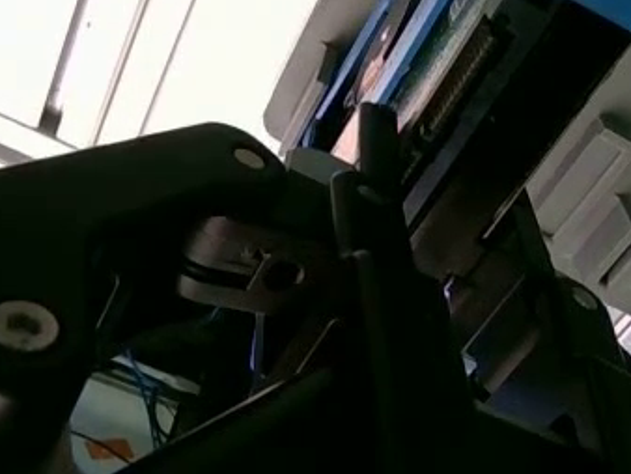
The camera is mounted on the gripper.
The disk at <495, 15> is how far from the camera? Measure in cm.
Depth: 12.7cm.
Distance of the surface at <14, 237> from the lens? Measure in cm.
8.1cm or so.
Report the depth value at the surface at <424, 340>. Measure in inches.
Somewhere near 3.4in.
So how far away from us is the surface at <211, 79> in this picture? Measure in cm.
That's 30.6cm.
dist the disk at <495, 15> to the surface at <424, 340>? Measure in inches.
Roughly 2.7in.
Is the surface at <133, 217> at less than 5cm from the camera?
No.
